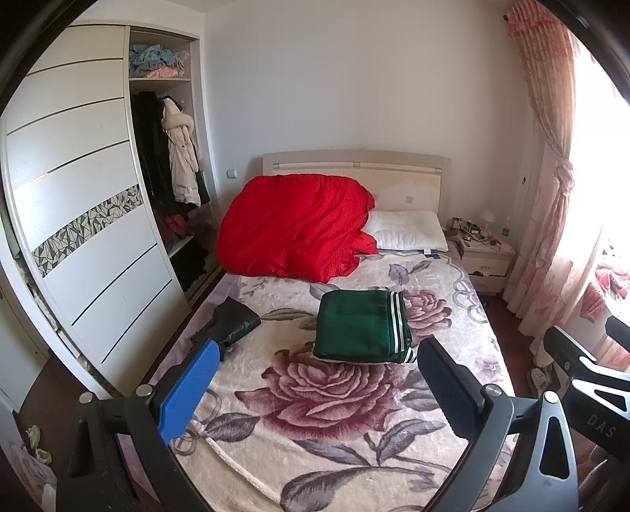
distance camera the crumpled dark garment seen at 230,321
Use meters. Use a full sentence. The range from the camera to the crumpled dark garment seen at 230,321 is 0.695 meters.
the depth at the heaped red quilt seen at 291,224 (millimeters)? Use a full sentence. In this image, the depth of the heaped red quilt seen at 291,224 is roughly 956 millimeters.
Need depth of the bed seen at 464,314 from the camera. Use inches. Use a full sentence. Relative to the camera, the bed seen at 464,314 sits at a depth of 27.2 inches.
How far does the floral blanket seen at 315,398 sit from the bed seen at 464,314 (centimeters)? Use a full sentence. The segment joining the bed seen at 464,314 and the floral blanket seen at 315,398 has a length of 56.5 centimeters.
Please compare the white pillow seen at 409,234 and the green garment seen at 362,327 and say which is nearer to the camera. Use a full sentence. Between the white pillow seen at 409,234 and the green garment seen at 362,327, the one closer to the camera is the green garment.
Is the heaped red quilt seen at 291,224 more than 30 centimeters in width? yes
